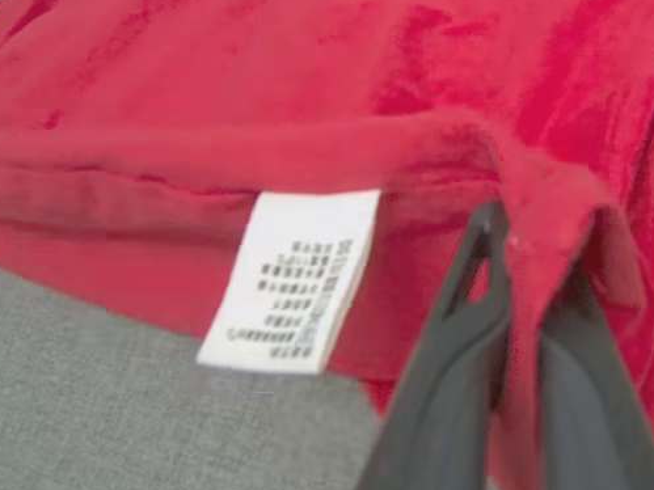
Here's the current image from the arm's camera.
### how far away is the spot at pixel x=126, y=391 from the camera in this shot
20.5 cm

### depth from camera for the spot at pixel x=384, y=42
19.8 cm

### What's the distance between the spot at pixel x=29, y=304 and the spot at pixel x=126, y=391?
6.5 cm

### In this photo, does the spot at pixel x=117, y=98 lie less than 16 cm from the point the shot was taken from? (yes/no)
no

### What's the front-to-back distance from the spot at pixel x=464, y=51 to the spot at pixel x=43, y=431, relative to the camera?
3.4 cm

